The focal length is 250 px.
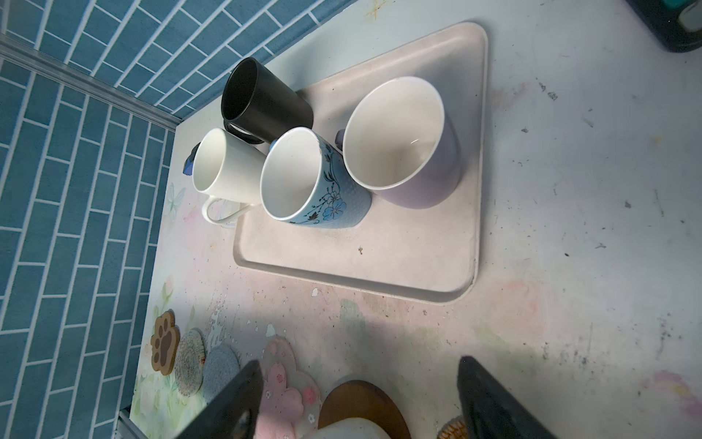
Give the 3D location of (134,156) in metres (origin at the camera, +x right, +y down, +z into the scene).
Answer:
(-0.606, -0.187, 0.669)

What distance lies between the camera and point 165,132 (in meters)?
0.733

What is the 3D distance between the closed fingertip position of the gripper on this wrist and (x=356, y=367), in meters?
0.202

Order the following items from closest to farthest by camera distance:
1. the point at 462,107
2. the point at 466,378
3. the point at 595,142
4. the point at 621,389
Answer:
1. the point at 466,378
2. the point at 621,389
3. the point at 595,142
4. the point at 462,107

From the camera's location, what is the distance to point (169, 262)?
23.24 inches

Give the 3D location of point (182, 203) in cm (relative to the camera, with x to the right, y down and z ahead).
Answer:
(-42.8, -5.9, 60.4)

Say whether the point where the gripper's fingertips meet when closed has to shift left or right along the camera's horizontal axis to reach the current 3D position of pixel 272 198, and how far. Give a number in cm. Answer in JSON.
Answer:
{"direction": "left", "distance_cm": 8.5}

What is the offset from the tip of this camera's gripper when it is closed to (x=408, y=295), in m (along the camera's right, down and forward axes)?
(0.054, 0.013, 0.159)

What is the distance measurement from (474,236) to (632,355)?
0.123 meters

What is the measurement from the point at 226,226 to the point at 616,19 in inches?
21.94

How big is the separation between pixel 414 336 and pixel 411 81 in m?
0.213

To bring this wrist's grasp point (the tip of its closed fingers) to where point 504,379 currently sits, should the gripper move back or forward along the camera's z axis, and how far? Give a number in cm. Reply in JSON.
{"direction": "forward", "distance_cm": 10.6}

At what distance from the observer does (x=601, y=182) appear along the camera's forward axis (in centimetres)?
18.8

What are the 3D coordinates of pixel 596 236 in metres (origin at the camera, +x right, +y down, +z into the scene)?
(0.179, 0.005, 0.184)

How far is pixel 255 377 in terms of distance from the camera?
3.43 inches

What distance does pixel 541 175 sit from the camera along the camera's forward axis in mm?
209

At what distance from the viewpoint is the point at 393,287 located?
265 mm

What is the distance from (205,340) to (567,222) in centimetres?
54.9

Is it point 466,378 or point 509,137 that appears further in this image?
point 509,137

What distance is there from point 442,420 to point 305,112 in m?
0.383

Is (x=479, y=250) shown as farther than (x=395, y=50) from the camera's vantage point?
No

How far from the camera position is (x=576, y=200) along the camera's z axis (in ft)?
0.637

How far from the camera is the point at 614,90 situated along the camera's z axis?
0.192 m

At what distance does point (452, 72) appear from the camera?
10.45 inches

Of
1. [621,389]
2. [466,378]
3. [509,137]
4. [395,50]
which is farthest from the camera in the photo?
[395,50]

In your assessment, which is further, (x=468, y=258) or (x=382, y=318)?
(x=382, y=318)

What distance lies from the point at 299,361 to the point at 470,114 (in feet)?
1.102
